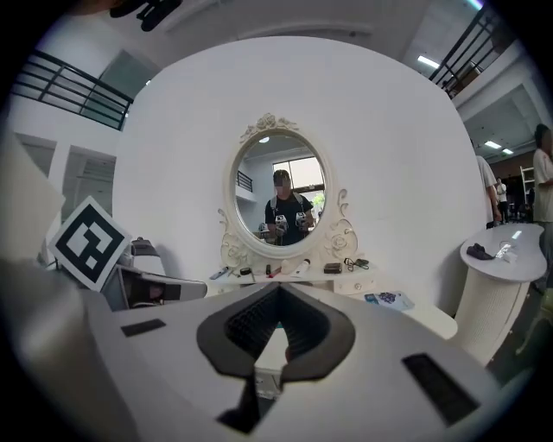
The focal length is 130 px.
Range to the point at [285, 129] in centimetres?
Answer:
54.9 centimetres
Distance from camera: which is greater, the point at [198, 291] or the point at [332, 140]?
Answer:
the point at [332, 140]
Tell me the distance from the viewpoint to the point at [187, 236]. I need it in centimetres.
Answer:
67.6 centimetres
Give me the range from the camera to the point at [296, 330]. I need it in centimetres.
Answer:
7.7 centimetres
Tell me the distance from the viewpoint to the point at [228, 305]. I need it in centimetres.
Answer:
6.7 centimetres
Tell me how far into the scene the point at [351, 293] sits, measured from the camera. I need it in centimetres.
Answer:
40.7 centimetres
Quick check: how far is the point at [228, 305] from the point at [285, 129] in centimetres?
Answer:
68.7 centimetres
